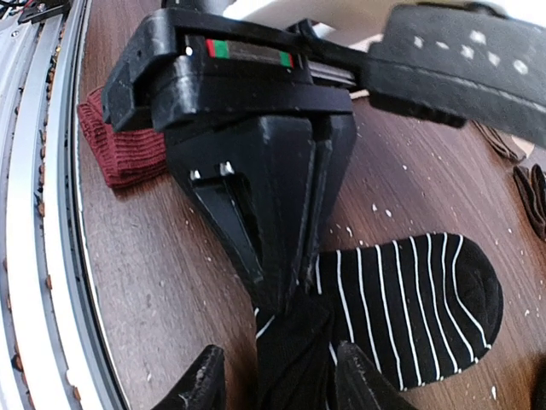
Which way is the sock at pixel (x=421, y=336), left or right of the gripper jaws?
right
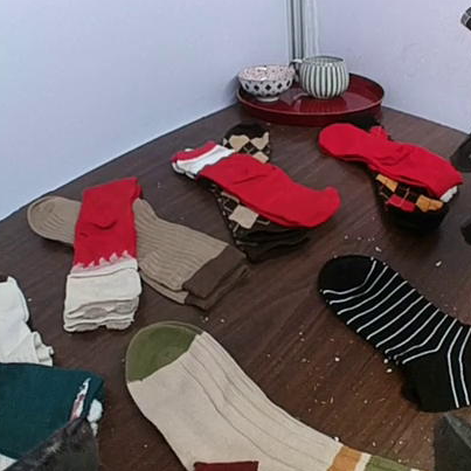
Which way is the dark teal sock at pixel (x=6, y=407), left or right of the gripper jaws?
left
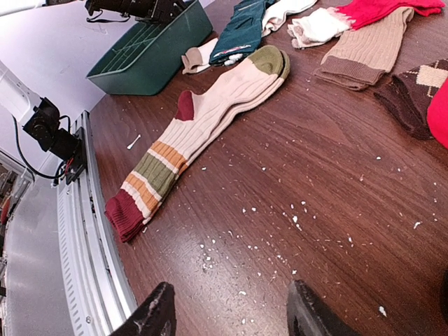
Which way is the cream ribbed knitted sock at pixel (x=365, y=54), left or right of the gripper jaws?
right
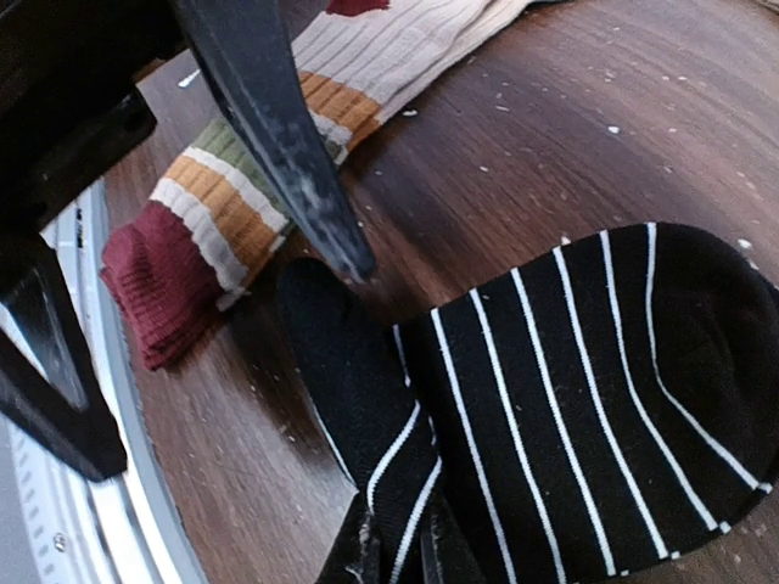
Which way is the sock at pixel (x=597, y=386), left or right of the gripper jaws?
right
